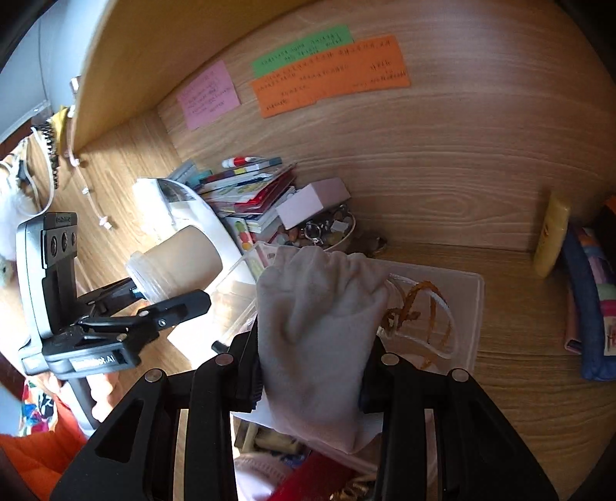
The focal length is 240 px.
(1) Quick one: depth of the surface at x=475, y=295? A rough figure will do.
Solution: 149 mm
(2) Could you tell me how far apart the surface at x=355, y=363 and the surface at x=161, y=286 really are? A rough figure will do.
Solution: 132 mm
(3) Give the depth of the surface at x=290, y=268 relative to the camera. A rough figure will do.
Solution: 116 mm
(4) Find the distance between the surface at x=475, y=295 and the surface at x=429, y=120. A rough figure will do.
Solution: 187 mm
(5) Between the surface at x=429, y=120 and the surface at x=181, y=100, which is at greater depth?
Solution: The surface at x=181, y=100
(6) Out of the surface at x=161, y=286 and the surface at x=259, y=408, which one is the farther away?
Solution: The surface at x=161, y=286
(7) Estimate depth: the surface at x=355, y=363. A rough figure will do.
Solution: 80 mm
